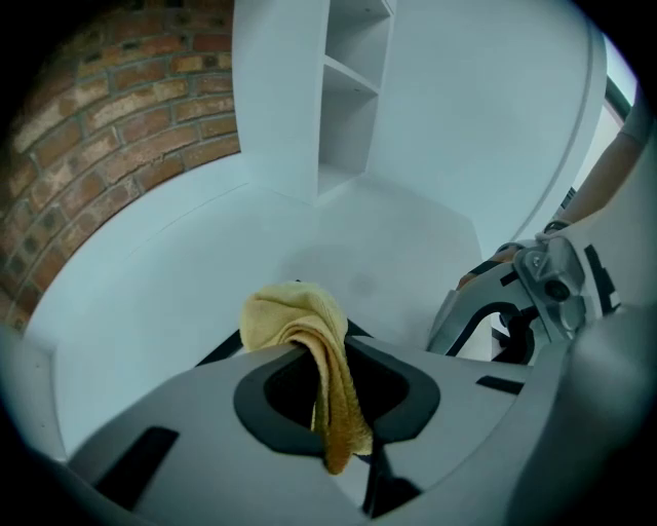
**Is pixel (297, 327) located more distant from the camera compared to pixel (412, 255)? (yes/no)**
No.

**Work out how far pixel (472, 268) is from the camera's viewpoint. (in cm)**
22.7 centimetres.

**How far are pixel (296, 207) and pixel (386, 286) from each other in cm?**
22.5 centimetres.

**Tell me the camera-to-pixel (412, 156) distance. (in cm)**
35.9 centimetres.

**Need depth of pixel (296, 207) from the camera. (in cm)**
29.5 centimetres.

